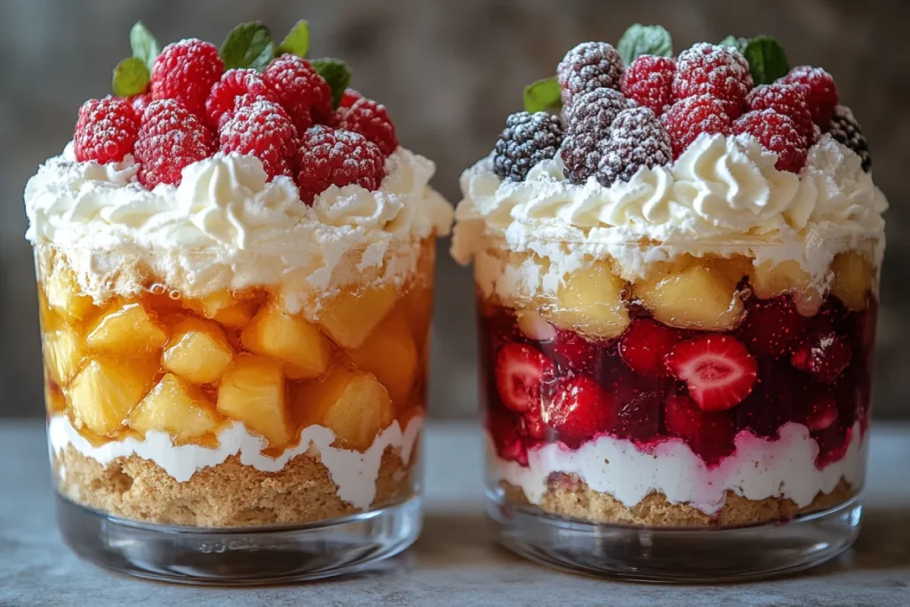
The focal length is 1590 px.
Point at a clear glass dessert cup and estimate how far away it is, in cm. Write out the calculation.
Pixel: (676, 407)
Opposite edges: (485, 410), (867, 404)
Size in pixels = √((867 - 485)² + (410 - 404)²) = 382 px
Actual size ≈ 9.2 cm
Distance from the camera = focal length × actual size / size in pixels = 1590 × 9.2 / 382 = 38.3 cm
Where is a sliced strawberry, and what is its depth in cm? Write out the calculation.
Pixel: (714, 371)
Opposite edges: (672, 351), (752, 387)
Size in pixels = √((752 - 672)² + (387 - 351)²) = 88 px
Actual size ≈ 2.1 cm
Distance from the camera = focal length × actual size / size in pixels = 1590 × 2.1 / 88 = 37.9 cm
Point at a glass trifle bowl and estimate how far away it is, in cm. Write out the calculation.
Pixel: (233, 339)
Opposite edges: (203, 44), (243, 579)
Size in pixels = √((243 - 203)² + (579 - 44)²) = 536 px
Actual size ≈ 12.8 cm
Distance from the camera = focal length × actual size / size in pixels = 1590 × 12.8 / 536 = 38.0 cm
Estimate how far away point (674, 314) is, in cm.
37.1
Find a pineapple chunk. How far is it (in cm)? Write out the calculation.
Pixel: (691, 299)
Opposite edges: (634, 290), (742, 306)
Size in pixels = √((742 - 634)² + (306 - 290)²) = 109 px
Actual size ≈ 2.5 cm
Distance from the camera = focal length × actual size / size in pixels = 1590 × 2.5 / 109 = 36.5 cm
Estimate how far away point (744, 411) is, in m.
0.38
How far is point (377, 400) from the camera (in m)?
0.39
